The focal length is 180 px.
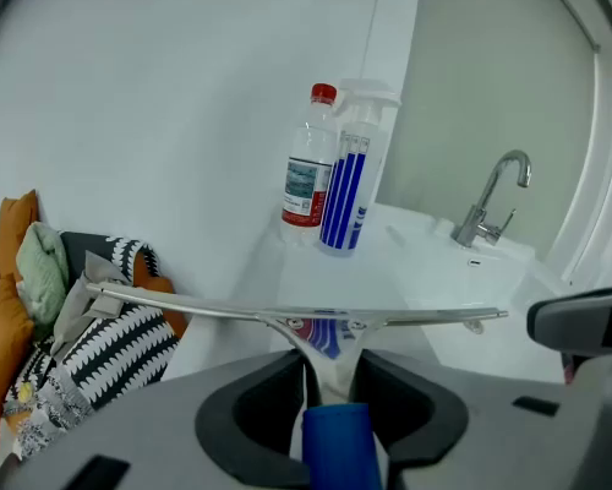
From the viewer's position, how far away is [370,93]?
0.19 metres

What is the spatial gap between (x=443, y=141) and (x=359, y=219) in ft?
1.83

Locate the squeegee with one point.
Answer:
(304,310)

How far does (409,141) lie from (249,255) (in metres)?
0.60

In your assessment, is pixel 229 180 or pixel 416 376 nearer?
pixel 416 376

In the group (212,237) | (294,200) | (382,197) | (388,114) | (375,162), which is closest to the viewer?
(375,162)

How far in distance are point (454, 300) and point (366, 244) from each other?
31.4cm

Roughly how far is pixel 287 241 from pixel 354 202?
118 millimetres

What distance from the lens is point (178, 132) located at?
366mm

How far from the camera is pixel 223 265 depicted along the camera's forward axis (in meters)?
0.53

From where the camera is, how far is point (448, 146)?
0.49 meters

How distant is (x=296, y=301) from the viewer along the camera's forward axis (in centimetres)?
19.4

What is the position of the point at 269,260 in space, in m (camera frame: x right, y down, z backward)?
(-0.048, 0.020, -0.242)

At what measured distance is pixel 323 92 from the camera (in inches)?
8.07

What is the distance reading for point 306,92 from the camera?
0.33m

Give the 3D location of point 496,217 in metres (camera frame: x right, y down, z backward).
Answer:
(0.853, -0.145, -0.586)

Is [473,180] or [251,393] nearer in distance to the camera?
[251,393]

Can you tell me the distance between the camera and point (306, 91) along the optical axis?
328 mm
